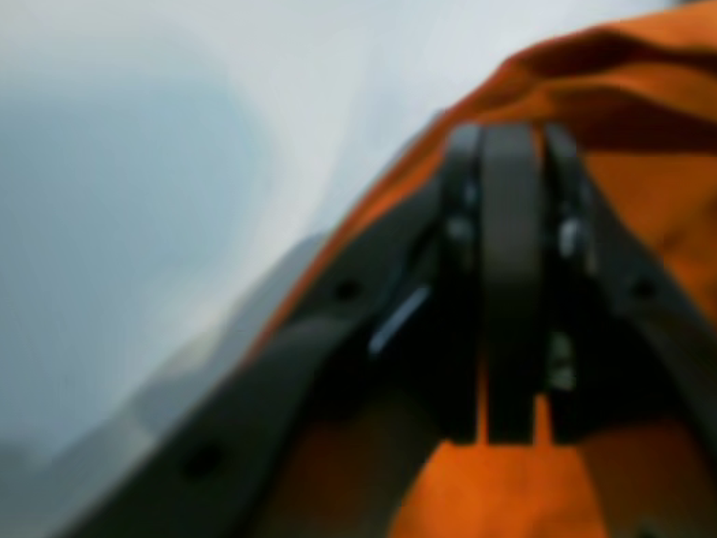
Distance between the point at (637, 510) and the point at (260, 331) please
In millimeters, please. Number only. 88
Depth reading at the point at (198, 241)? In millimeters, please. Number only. 152
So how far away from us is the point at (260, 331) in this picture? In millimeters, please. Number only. 151
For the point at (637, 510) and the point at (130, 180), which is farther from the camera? point at (130, 180)
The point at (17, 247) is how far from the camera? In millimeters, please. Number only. 152
